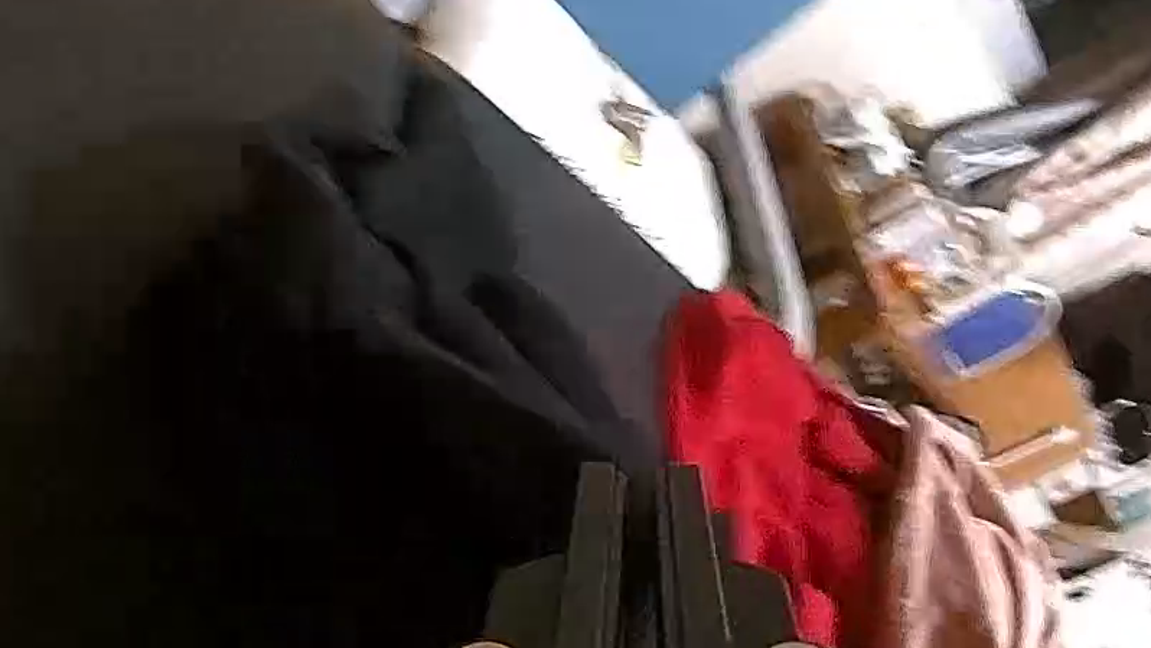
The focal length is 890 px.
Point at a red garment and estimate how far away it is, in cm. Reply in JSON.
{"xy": [796, 465], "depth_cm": 70.1}
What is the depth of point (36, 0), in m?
0.316
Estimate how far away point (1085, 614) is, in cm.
273.0
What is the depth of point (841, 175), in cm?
168.0
